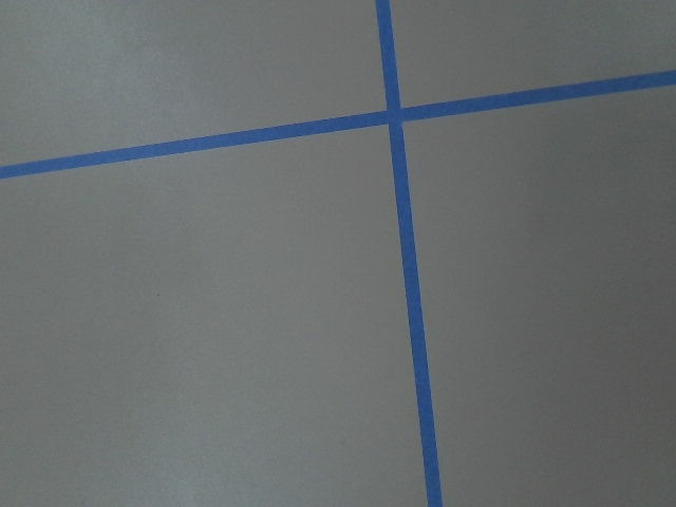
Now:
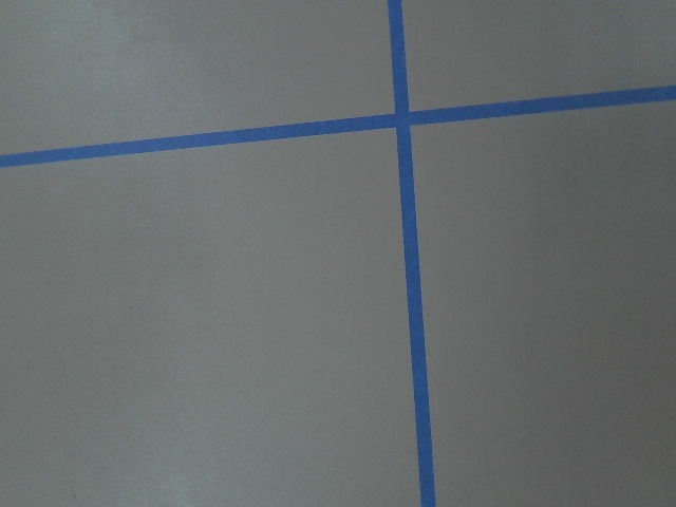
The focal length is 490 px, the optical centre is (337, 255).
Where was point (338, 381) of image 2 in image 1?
[340, 379]
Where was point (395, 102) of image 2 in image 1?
[386, 100]
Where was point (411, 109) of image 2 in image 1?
[402, 105]
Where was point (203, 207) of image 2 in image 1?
[199, 211]
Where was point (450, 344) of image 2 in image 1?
[450, 338]
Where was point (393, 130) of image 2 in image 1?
[385, 127]
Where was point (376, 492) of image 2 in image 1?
[382, 488]
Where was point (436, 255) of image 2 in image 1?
[433, 249]
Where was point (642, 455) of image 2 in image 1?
[646, 442]
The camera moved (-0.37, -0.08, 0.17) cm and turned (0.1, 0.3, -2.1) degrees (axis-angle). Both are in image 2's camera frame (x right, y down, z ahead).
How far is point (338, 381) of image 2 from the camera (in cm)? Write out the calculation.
Same point in image 1: (340, 379)
Lens distortion: small
Corrected for the turn = (340, 379) rotated by (-0.1, -0.3, 2.1) degrees = (333, 380)
Shift in x = 333 - 338 = -5 px, too small to triangulate
Estimated depth ≈ 34.9 cm
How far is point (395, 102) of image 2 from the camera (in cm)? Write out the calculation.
Same point in image 1: (386, 100)
Lens distortion: small
Corrected for the turn = (386, 100) rotated by (-0.1, -0.3, 2.1) degrees = (389, 103)
Shift in x = 389 - 395 = -6 px, too small to triangulate
Estimated depth ≈ 34.6 cm
